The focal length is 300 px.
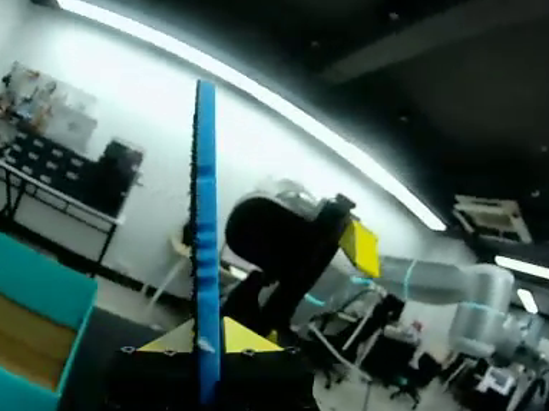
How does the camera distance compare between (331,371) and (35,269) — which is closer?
(35,269)

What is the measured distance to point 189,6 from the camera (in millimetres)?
2622

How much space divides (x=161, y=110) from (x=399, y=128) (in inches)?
116.10

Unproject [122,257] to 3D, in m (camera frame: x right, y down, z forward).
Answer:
(-1.557, 0.546, 2.821)

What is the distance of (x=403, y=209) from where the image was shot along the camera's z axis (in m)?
4.39

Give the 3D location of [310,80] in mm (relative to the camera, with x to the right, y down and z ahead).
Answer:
(449, -1399, 3223)

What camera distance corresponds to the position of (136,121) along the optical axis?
2758 millimetres

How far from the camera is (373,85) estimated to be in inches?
126.52

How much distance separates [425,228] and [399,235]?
0.66 m

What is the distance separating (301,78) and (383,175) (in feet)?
4.97

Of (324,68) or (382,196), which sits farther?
(382,196)

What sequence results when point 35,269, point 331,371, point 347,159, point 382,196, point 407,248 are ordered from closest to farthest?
point 35,269 → point 331,371 → point 347,159 → point 382,196 → point 407,248

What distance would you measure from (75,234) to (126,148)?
1.09m

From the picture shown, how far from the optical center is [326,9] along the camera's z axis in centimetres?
240.3

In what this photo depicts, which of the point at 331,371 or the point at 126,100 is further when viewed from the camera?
the point at 331,371

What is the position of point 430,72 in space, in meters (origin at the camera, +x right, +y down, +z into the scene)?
(1.640, -1.304, 2.558)

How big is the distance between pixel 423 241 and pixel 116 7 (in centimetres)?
533.3

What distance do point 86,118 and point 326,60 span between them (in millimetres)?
2467

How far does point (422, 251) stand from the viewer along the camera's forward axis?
471.3 centimetres

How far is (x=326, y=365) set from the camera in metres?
3.24

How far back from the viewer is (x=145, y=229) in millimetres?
2897

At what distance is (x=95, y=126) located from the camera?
234.7cm

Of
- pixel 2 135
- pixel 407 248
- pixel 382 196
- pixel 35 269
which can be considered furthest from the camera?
pixel 407 248
